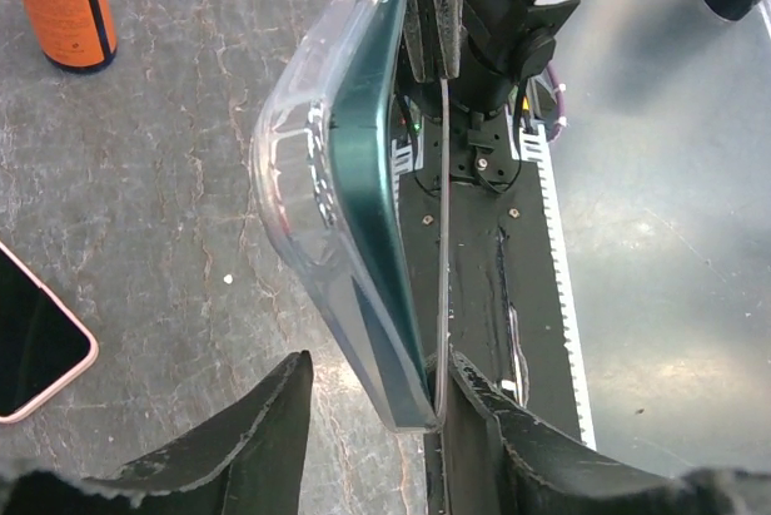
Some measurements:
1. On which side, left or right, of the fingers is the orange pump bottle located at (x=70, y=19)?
Left.
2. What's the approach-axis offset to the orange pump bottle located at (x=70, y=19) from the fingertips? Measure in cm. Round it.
Approx. 32cm.
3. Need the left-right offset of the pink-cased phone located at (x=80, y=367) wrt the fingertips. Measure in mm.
Left 197mm.
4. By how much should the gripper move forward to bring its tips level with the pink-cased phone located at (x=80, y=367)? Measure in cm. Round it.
Approx. 11cm.
